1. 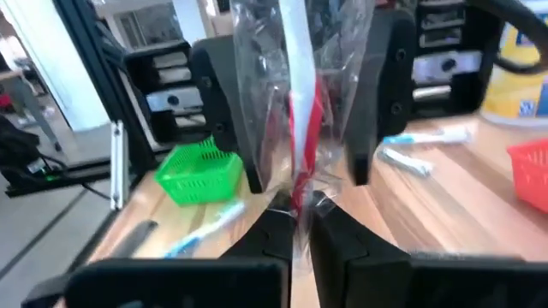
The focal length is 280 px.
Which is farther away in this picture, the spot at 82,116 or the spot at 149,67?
Looks like the spot at 82,116.
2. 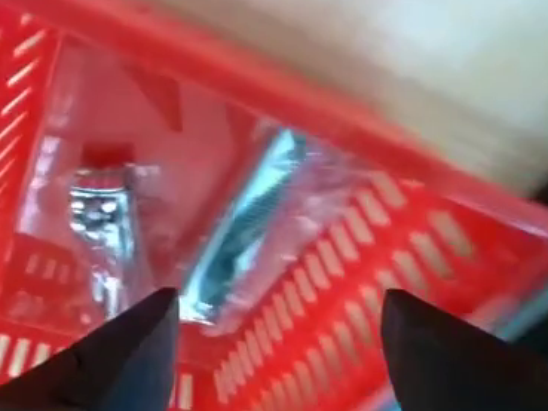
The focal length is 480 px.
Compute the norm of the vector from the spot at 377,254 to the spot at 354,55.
2.0in or so.
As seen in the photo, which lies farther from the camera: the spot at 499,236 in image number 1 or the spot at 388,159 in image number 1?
The spot at 388,159 in image number 1 lies farther out.
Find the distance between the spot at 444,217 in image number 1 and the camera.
The depth is 11.7in.
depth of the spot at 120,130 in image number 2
5.0in from the camera.
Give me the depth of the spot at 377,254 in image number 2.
Estimated at 5.1in.
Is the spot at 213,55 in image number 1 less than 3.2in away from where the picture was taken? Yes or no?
No.
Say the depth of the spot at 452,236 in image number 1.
10.8in.
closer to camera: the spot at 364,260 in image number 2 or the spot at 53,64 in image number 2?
That would be the spot at 53,64 in image number 2.
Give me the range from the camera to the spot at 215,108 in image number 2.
5.0in from the camera.
